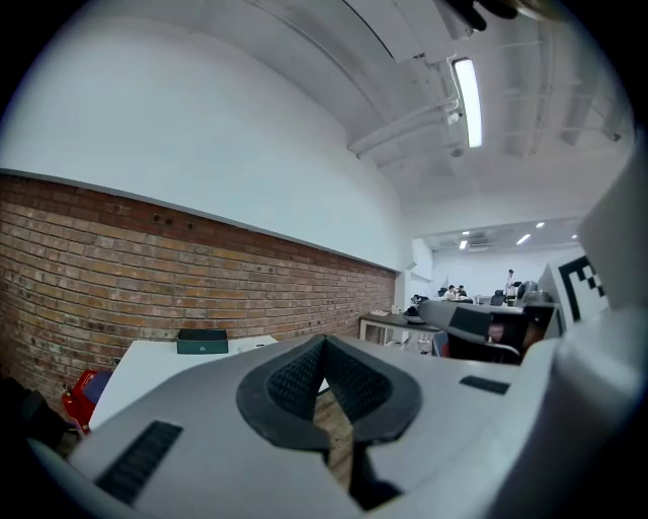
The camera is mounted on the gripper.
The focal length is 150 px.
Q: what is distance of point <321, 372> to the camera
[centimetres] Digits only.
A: 9.7
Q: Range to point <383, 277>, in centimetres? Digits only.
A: 238.8
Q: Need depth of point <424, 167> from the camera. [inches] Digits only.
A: 88.9
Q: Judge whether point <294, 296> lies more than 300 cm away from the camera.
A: No.
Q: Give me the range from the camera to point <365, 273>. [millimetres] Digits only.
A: 1951
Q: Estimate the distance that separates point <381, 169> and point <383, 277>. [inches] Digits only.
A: 73.1
